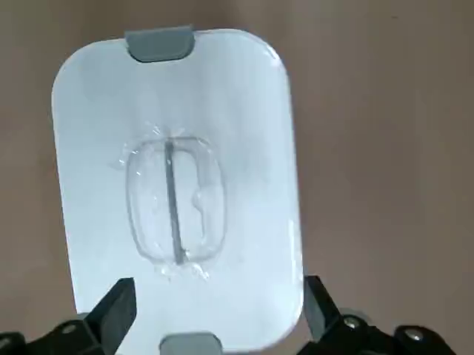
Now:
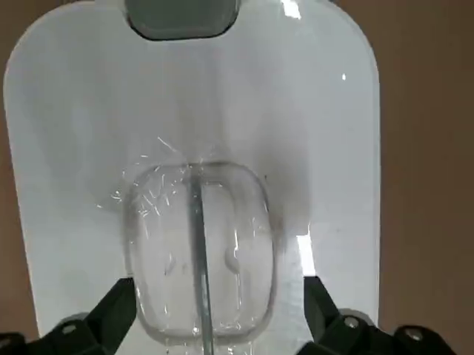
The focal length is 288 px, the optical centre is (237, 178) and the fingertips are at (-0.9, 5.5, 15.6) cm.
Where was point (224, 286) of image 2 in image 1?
[192, 220]
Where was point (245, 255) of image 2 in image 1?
[205, 200]
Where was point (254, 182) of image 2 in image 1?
[209, 150]
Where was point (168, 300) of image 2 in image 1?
[155, 232]
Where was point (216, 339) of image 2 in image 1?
[187, 259]
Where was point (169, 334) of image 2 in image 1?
[156, 257]
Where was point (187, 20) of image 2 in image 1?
[163, 49]
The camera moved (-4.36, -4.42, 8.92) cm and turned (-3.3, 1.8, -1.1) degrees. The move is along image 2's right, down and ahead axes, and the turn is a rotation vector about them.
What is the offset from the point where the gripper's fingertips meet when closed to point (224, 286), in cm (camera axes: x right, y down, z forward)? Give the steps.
In image 1: (192, 220)
Lens distortion: small
Without the rotation = (192, 220) rotated by (3.3, -1.8, 1.1) degrees = (182, 202)
Parallax in y = 202 - 286 = -84 px
Pixels from centre = 202 - 178 = 24 px
Depth = (focal length * move down - pixels from centre * move ahead) / parallax = (288 * (-4.42) - 24 * 8.92) / (-84) = (-1272.96 - 214.08) / (-84) = -1487.04 / (-84) = 17.7 cm
Right of the camera = (x - centre x) * depth / focal length = (224 - 237) * 17.7 / 288 = -0.8 cm
Down from the camera = (y - centre y) * depth / focal length = (286 - 178) * 17.7 / 288 = 6.6 cm
Offset = (right, down, depth) - fingertips = (-0.8, 6.6, 17.7) - (-0.9, 5.5, 15.6) = (0.1, 1.1, 2.1) cm
Between the fingers? no
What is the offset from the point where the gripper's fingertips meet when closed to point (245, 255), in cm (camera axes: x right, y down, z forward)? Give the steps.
In image 1: (205, 200)
Lens distortion: small
Without the rotation = (205, 200) rotated by (3.3, -1.8, 1.1) degrees = (196, 183)
Parallax in y = 183 - 255 = -72 px
Pixels from centre = 183 - 178 = 5 px
Depth = (focal length * move down - pixels from centre * move ahead) / parallax = (288 * (-4.42) - 5 * 8.92) / (-72) = (-1272.96 - 44.6) / (-72) = -1317.56 / (-72) = 18.3 cm
Right of the camera = (x - centre x) * depth / focal length = (245 - 237) * 18.3 / 288 = 0.5 cm
Down from the camera = (y - centre y) * depth / focal length = (255 - 178) * 18.3 / 288 = 4.9 cm
Offset = (right, down, depth) - fingertips = (0.5, 4.9, 18.3) - (-0.9, 5.5, 15.6) = (1.4, -0.6, 2.7) cm
Between the fingers? no
